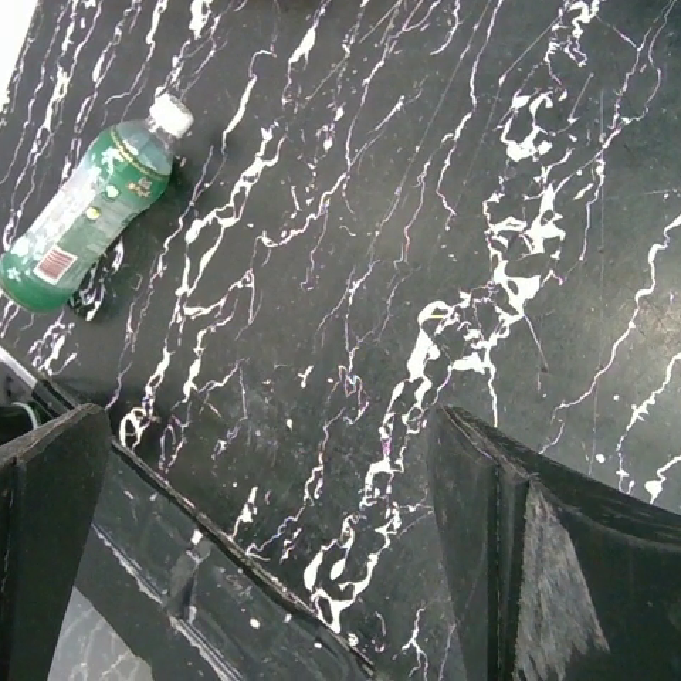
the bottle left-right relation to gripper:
left
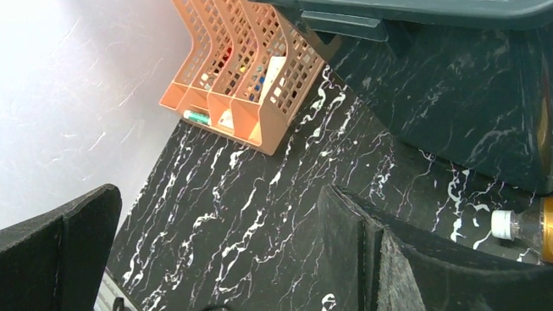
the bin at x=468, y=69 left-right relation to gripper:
right
